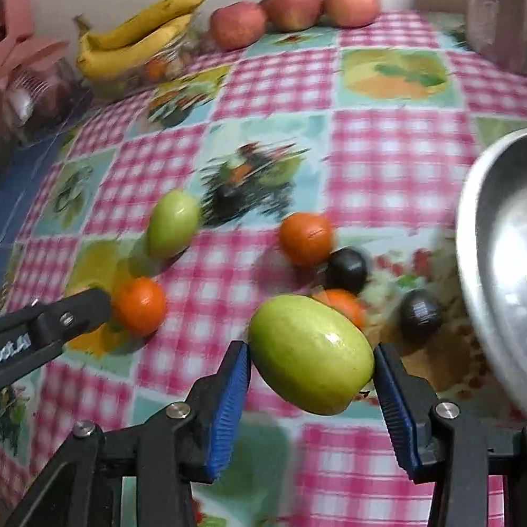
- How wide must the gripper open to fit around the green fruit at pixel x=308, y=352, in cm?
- ~4.6 cm
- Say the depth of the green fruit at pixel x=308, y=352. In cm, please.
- ~10.3 cm
